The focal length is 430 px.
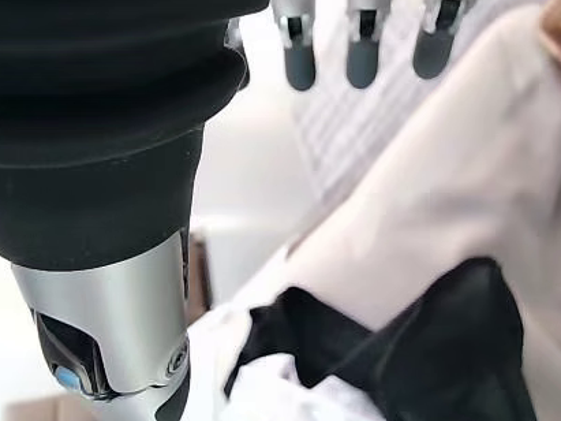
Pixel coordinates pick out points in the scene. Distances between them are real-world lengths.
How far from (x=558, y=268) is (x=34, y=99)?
1.544ft

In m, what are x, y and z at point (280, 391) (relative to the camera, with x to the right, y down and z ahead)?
(0.002, 0.162, 0.395)

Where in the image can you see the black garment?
(432, 350)

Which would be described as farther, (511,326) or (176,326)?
(511,326)

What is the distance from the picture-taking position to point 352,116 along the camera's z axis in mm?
1113

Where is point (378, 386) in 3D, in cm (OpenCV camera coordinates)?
(8.0, 13.9, 34.5)

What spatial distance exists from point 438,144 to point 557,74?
0.485 feet

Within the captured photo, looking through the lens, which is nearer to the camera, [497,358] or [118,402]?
[118,402]

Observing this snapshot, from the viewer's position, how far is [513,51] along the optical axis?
0.465 m

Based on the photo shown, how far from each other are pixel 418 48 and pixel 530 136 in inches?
13.57

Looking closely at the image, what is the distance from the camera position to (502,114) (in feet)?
1.452

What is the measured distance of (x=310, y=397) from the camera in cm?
38.3

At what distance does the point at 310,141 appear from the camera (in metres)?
1.306

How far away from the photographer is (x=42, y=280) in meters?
0.063

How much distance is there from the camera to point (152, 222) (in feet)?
0.203

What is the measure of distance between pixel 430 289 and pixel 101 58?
0.337 metres

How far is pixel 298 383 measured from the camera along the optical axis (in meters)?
0.411

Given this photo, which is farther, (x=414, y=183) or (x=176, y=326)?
(x=414, y=183)
